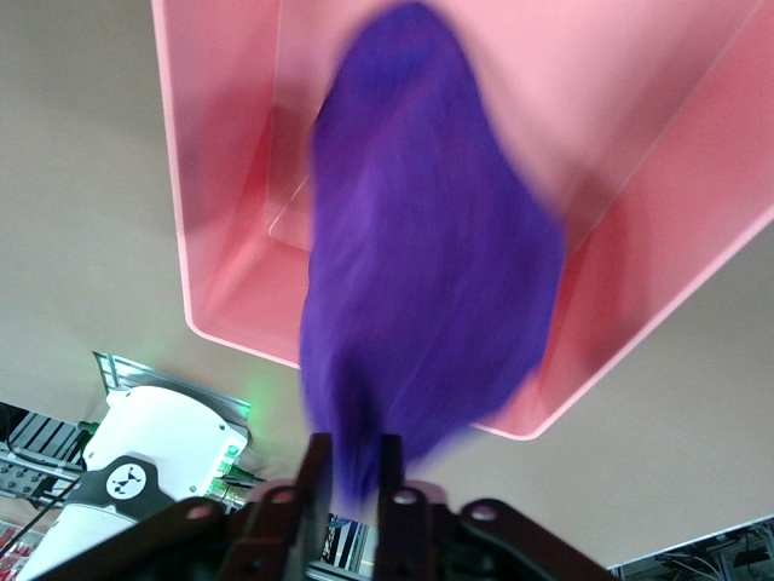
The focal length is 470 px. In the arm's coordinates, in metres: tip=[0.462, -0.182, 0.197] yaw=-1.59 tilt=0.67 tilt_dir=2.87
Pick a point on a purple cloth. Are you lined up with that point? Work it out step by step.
Purple cloth: pixel (423, 268)
Spot straight below the gripper: (359, 462)
Gap right in the image: about 0.010 m
Gap up in the image: about 0.004 m
Image right, in the arm's axes = (cos(yaw), sin(yaw)) = (cos(-1.59), sin(-1.59)) = (-0.019, -1.000)
Image up, in the arm's axes = (-sin(yaw), cos(yaw)) = (1.000, -0.019)
Move = gap right * image right + gap up * image up = 0.010 * (-0.019, -1.000) + 0.004 * (1.000, -0.019) = (0.004, -0.010) m
Goal = tip + move = (0.462, -0.182) + (0.004, -0.010) = (0.466, -0.192) m
Length of the move = sqrt(0.004^2 + (-0.010)^2) = 0.011 m
Lined up (within 0.02 m)? 0.011 < 0.02, so yes
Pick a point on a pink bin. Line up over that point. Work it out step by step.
Pink bin: pixel (231, 182)
Spot straight below the gripper: (359, 462)
Gap right in the image: about -0.112 m
Gap up in the image: about 0.012 m
Image right, in the arm's axes = (cos(yaw), sin(yaw)) = (cos(-1.59), sin(-1.59)) = (-0.019, -1.000)
Image up, in the arm's axes = (-sin(yaw), cos(yaw)) = (1.000, -0.019)
Move = gap right * image right + gap up * image up = -0.112 * (-0.019, -1.000) + 0.012 * (1.000, -0.019) = (0.014, 0.112) m
Goal = tip + move = (0.462, -0.182) + (0.014, 0.112) = (0.476, -0.070) m
Length of the move = sqrt(0.014^2 + 0.112^2) = 0.113 m
Lined up to begin with (within 0.02 m)? 0.113 >= 0.02, so no
